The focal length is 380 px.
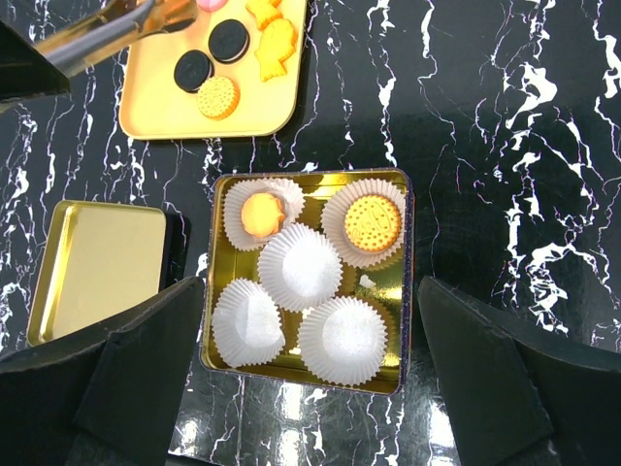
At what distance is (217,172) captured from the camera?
402 millimetres

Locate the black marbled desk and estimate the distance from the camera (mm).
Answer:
[485, 146], 320 mm

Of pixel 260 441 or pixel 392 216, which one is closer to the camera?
pixel 392 216

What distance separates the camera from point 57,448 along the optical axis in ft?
0.225

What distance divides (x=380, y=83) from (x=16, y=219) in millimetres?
488

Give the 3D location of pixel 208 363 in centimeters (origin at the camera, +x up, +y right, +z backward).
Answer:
(-10.9, -9.1, -32.5)

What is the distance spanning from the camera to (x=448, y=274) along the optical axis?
12.47 inches

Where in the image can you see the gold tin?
(406, 291)

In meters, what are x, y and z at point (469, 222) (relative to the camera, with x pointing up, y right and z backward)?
(0.012, 0.129, -0.317)

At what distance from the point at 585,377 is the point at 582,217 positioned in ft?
0.944

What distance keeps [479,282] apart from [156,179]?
34.9 cm

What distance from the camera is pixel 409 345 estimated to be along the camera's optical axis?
31.7 centimetres

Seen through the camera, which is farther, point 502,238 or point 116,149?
point 116,149

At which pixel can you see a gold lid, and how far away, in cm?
(97, 267), 43.7 cm

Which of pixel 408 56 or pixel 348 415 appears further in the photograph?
pixel 408 56

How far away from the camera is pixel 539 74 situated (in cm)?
31.3

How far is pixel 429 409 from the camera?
12.14 inches

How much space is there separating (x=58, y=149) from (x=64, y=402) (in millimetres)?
522

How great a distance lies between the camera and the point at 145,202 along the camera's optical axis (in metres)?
0.428

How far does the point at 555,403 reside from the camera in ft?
0.214

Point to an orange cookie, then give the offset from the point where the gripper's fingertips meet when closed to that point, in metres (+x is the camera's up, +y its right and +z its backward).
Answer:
(262, 214), offset (0.041, -0.046, -0.204)

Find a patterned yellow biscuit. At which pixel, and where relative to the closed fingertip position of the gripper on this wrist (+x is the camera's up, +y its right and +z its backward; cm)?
[373,223], offset (3.1, 5.1, -17.3)
